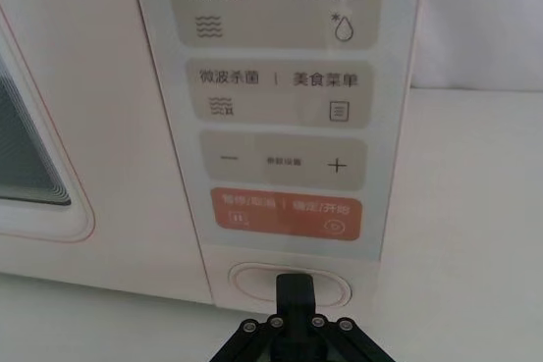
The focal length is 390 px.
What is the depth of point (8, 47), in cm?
13.3
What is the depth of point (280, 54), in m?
0.113
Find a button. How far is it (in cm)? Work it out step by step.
Location: (249, 158)
Edges: (203, 155), (365, 165)
Size in pixels = √((365 - 203)² + (165 - 155)²) = 162 px
Real size ≈ 5.7 cm
Depth = focal length · real size / size in pixels = 390 · 5.7 / 162 = 13.7 cm
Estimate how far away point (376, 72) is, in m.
0.111
